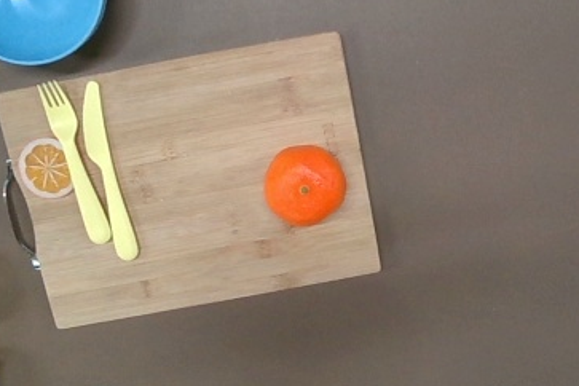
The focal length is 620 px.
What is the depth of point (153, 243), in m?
0.602
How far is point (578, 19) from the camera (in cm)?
59.3
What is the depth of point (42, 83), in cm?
58.1
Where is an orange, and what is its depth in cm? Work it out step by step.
Pixel: (305, 182)
Opposite edges: (265, 185), (345, 185)
Span in pixels = 345 − 265 = 80 px
Real span ≈ 7.1 cm
Distance from the camera = focal length × real span / span in pixels = 620 × 7.1 / 80 = 55.0 cm
